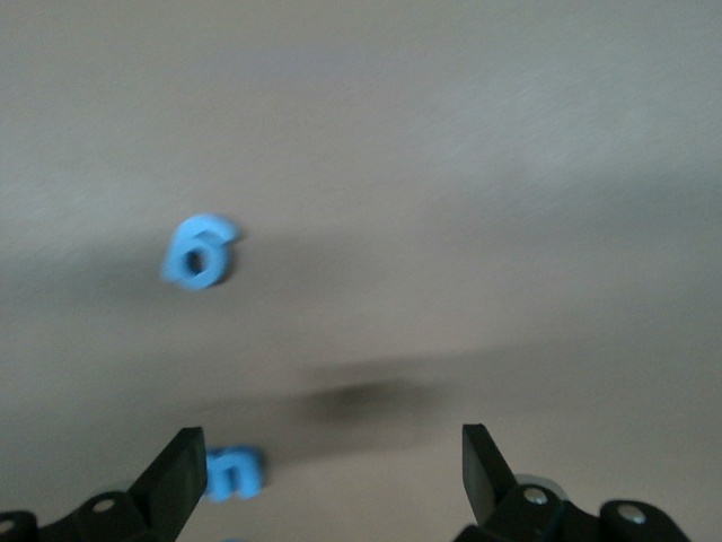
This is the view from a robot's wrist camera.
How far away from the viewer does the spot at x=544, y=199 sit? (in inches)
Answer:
7.8
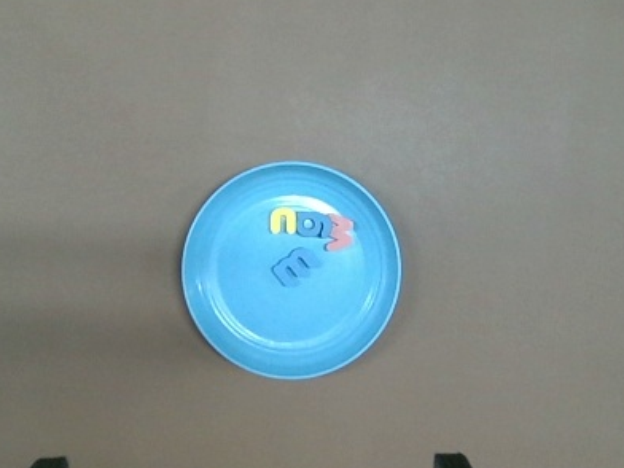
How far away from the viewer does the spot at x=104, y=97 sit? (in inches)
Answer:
21.9
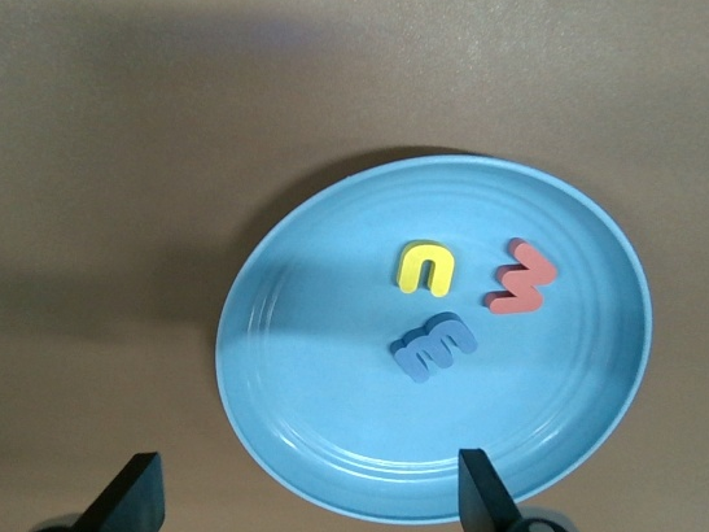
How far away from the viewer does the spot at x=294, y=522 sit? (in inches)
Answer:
11.7
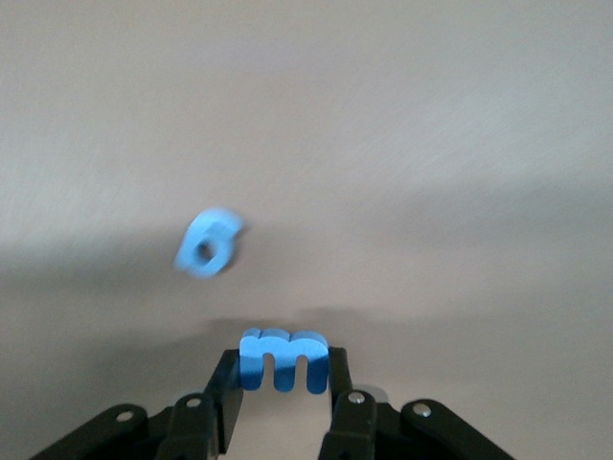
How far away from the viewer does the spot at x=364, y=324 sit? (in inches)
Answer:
7.8
